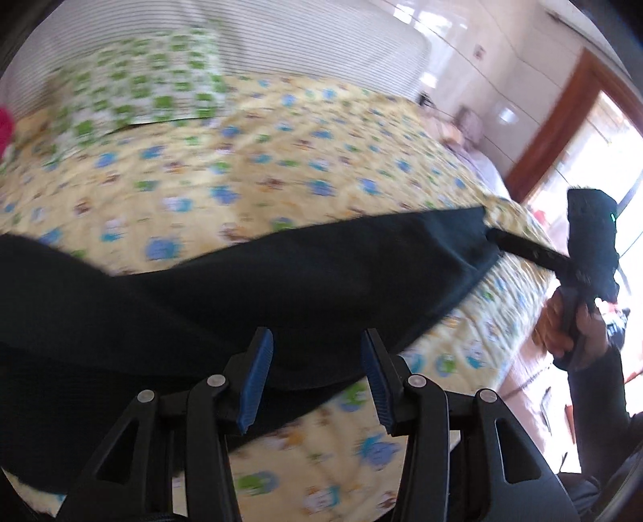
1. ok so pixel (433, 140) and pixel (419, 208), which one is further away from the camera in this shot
pixel (433, 140)
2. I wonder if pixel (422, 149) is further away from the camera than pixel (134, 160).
yes
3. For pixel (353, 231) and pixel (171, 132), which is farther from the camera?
pixel (171, 132)
